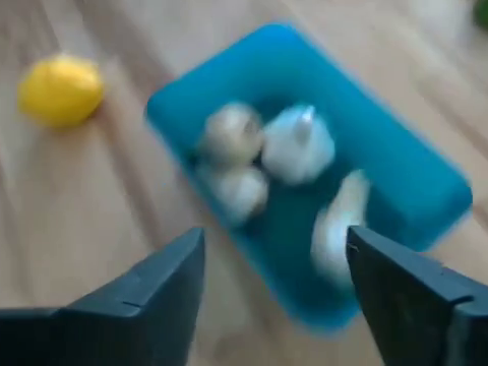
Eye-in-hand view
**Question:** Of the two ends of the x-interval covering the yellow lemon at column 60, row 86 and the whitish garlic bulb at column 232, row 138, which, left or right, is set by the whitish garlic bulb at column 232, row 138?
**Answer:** right

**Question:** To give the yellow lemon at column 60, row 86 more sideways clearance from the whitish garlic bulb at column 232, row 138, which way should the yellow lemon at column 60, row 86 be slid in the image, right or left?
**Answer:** left

